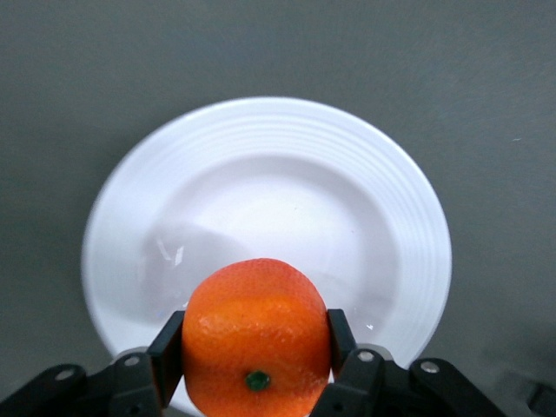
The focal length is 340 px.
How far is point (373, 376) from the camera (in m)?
0.102
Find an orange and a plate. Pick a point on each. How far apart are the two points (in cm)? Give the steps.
Orange: at (255, 334), depth ≈ 12.3 cm
Plate: at (290, 180), depth ≈ 20.8 cm
Difference across the image ≈ 6.6 cm
Depth difference = 20.8 − 12.3 = 8.5 cm
Distance = √(difference across the image² + depth difference²) = √(6.6² + 8.5²) = 10.8 cm
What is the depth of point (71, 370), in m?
0.106
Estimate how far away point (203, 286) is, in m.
0.144
